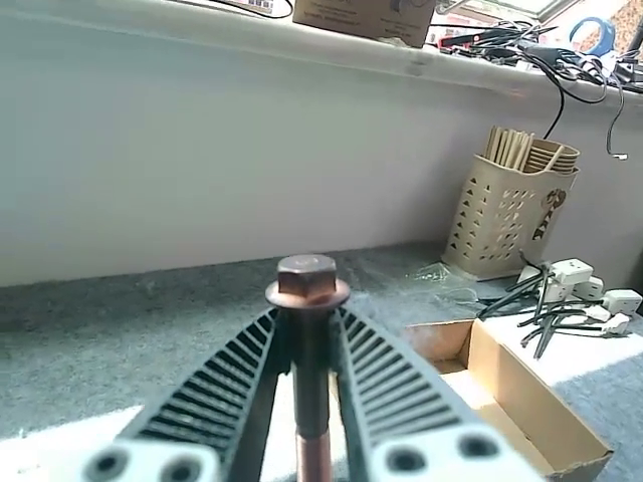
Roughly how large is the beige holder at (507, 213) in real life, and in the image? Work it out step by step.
Actual size ≈ 15.8 cm
Edges: (482, 279), (523, 172)
Size in pixels = √((523 - 482)² + (279 - 172)²) = 115 px
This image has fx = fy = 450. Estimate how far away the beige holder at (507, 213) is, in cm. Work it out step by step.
Depth = focal length · actual size / size in pixels = 450 · 15.8 / 115 = 61.8 cm
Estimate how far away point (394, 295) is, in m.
0.544
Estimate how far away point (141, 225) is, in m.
0.471
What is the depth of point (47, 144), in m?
0.396
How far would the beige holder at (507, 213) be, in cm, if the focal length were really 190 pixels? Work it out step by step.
Depth = focal length · actual size / size in pixels = 190 · 15.8 / 115 = 26.1 cm
